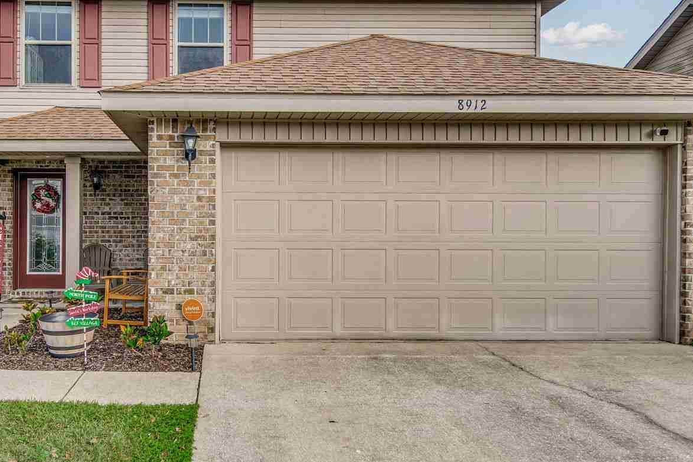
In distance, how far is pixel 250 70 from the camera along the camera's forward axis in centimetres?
618

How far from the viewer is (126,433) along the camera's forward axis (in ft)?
10.5

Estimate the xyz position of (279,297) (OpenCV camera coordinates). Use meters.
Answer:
(-0.86, 0.82, 6.05)

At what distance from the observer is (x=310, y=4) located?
32.5 ft

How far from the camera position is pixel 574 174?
6.89 metres

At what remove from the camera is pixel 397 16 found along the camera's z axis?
10.3 metres

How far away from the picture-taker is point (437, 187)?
6.56 meters

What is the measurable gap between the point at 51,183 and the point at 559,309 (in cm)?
843

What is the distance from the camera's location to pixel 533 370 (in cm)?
543

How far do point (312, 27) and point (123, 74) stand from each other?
3.70 metres

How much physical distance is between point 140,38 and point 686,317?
9.35 meters

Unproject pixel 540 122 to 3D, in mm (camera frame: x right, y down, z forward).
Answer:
(2188, -1256, 6681)

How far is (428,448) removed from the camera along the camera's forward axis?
3.44 metres

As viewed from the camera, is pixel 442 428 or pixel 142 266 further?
pixel 142 266

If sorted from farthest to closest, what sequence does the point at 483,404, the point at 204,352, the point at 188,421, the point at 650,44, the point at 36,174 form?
the point at 650,44 > the point at 36,174 > the point at 204,352 > the point at 483,404 > the point at 188,421

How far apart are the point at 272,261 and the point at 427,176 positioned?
216 centimetres

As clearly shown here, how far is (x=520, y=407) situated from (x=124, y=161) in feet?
24.6

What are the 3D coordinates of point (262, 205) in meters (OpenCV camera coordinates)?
(-1.05, -0.30, 6.02)

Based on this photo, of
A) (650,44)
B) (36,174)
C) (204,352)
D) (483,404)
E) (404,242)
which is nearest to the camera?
(483,404)

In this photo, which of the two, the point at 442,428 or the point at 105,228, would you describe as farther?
the point at 105,228

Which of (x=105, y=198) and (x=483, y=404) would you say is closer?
(x=483, y=404)

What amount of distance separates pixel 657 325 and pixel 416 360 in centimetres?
337

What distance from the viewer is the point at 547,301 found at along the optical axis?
22.3 feet
